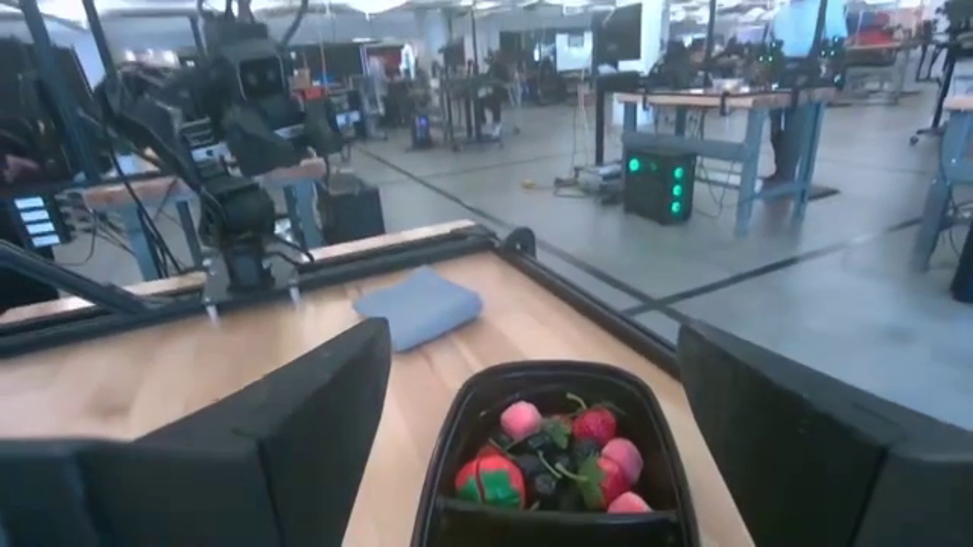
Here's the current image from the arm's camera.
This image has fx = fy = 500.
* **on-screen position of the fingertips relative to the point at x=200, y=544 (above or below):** above
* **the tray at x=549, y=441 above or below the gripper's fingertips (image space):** below
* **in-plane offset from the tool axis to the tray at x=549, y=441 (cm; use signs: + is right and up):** 4, -19
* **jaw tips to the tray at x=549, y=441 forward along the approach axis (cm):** 20
